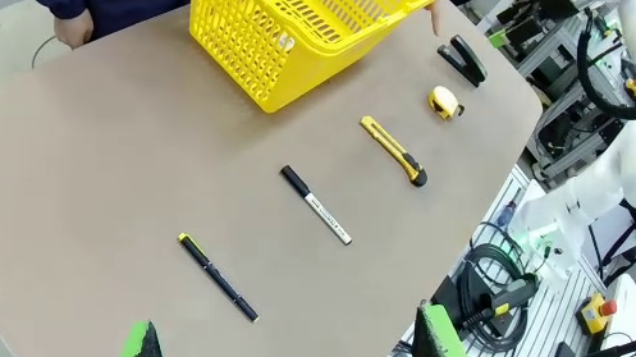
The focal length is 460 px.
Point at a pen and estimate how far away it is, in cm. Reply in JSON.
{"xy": [188, 243], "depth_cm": 53.5}
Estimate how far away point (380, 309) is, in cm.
59.0
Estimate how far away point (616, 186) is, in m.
0.744
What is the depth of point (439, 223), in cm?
69.8
